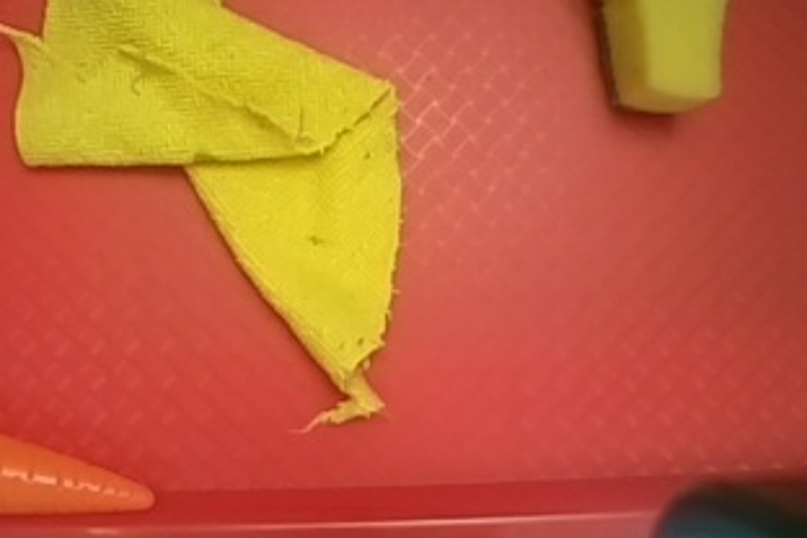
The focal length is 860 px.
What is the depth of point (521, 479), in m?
0.28
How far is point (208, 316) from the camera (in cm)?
27.8
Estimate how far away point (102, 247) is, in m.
0.28
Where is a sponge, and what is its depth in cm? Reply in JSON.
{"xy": [668, 14], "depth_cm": 25.7}
